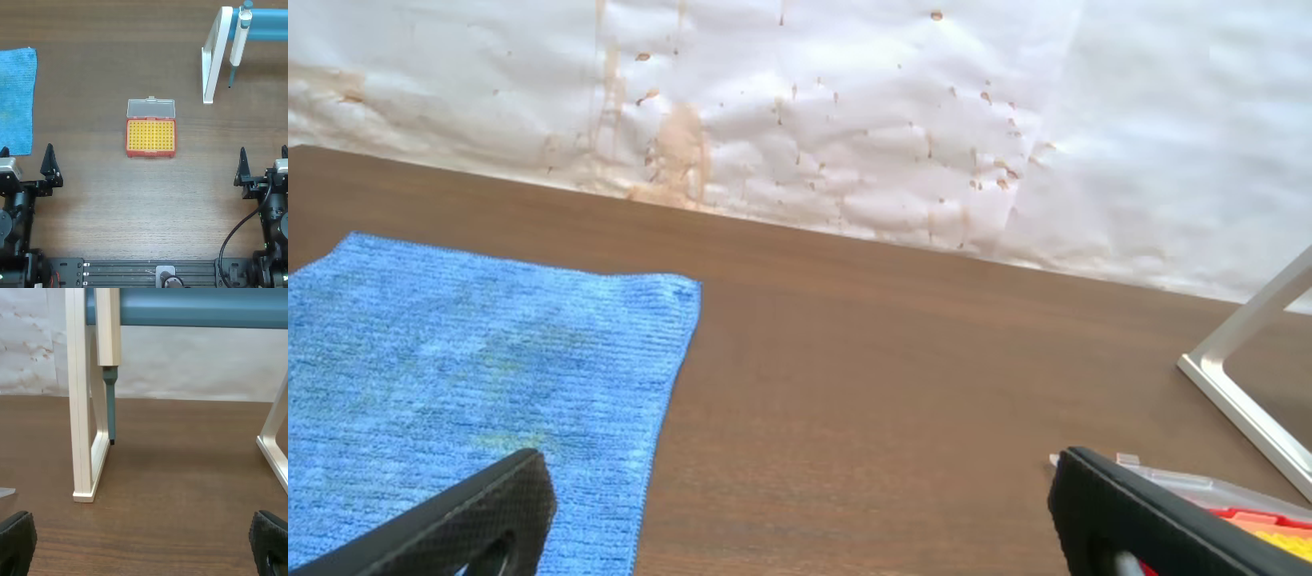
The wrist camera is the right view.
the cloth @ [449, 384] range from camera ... 31.7 centimetres
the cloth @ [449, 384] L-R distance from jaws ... 22.1 centimetres left
